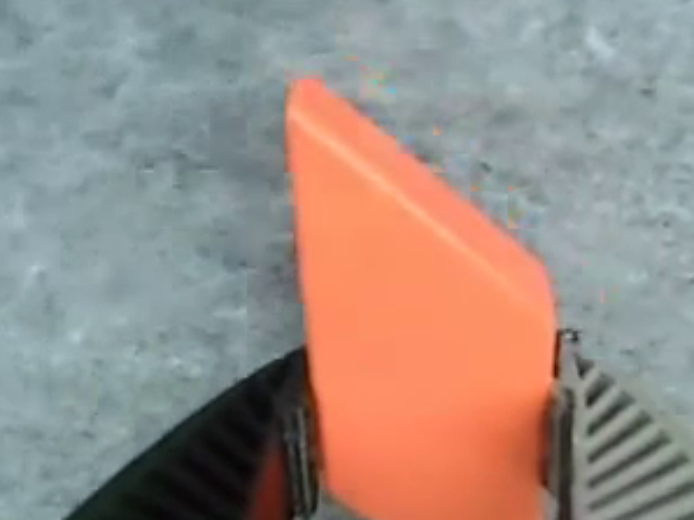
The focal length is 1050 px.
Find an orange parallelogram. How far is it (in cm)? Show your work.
Pixel: (429, 311)
Edges: (309, 358), (555, 335)
Apparent span = sqrt((555 - 309)^2 + (358 - 335)^2) = 247 px
Physical span: about 2.8 cm
Distance = focal length * physical span / apparent span = 1050 * 2.8 / 247 = 11.9 cm
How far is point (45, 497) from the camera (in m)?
0.149
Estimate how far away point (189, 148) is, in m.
0.119
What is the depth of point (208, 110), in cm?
11.7
